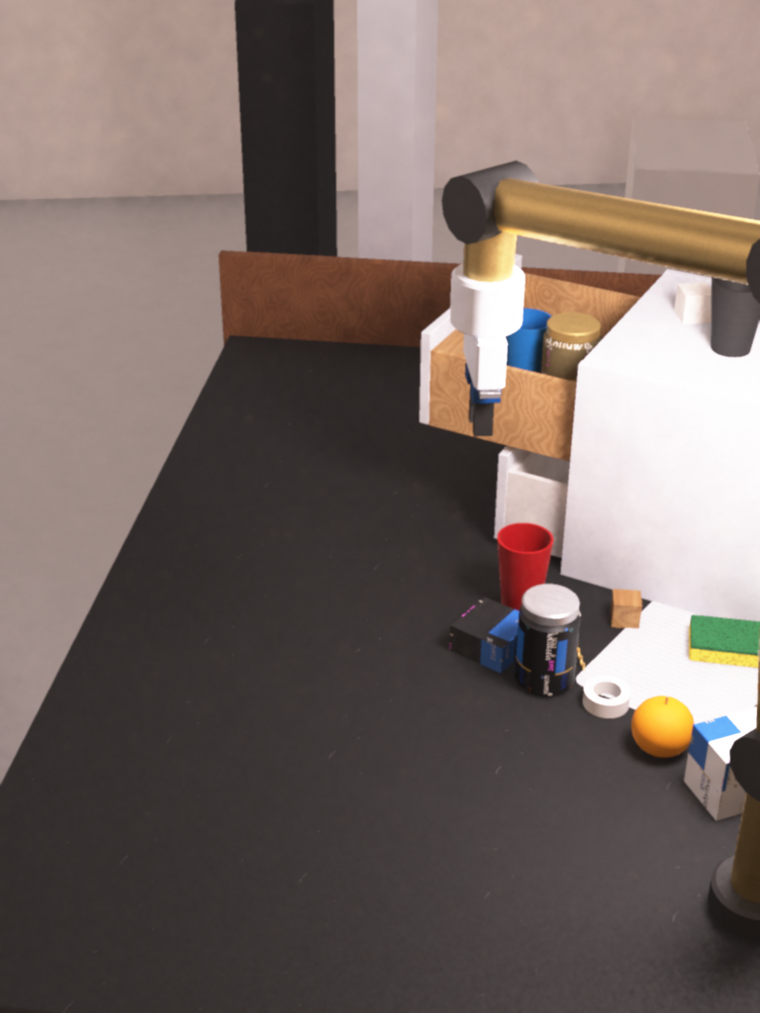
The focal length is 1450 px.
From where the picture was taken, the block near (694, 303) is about 1.8 m away.
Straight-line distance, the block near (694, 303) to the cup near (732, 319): 0.1 m.
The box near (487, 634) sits 1.7 m from the camera.
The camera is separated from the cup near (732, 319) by 1.7 m.
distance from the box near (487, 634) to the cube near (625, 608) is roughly 0.2 m
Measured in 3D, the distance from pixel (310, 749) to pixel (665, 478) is 0.5 m.
